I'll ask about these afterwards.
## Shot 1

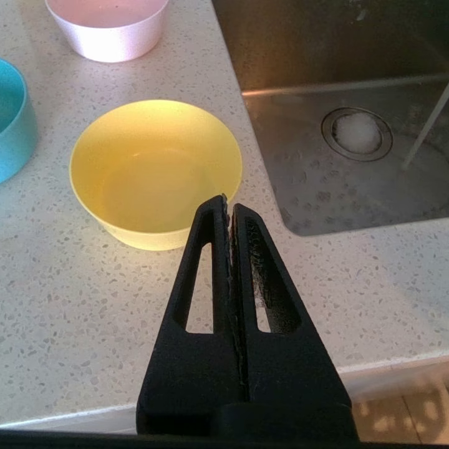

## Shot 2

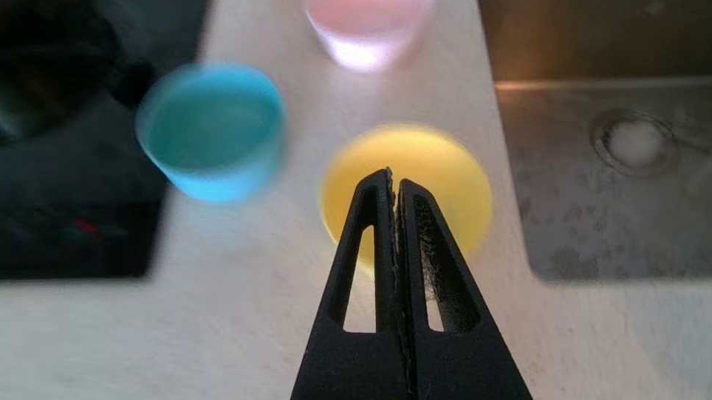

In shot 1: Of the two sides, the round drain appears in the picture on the right.
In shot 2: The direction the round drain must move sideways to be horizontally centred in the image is left.
